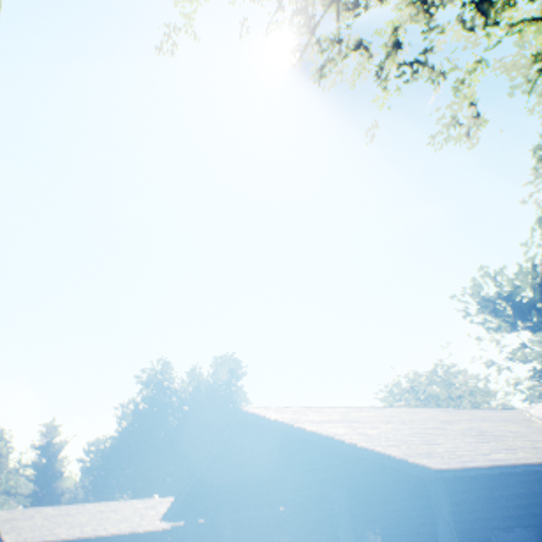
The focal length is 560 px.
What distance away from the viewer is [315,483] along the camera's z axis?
11280 mm

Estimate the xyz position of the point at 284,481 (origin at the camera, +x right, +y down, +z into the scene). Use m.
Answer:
(0.29, 4.85, 12.23)

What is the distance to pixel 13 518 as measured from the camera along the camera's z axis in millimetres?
31986

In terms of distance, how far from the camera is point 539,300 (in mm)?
30553

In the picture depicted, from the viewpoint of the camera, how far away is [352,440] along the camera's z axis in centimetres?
987

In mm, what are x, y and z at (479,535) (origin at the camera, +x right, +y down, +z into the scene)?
(5171, 6682, 13466)

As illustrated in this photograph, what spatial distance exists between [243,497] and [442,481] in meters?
6.34

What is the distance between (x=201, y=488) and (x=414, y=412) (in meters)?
6.44

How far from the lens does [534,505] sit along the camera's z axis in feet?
40.9

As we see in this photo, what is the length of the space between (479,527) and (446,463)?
6.54 meters

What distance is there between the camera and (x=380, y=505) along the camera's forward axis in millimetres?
16359

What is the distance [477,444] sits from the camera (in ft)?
35.0

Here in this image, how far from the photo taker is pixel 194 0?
10518 mm

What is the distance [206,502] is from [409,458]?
8522mm

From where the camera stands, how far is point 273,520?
20918 millimetres

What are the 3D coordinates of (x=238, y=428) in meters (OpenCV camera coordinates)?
(-0.85, 4.10, 13.83)
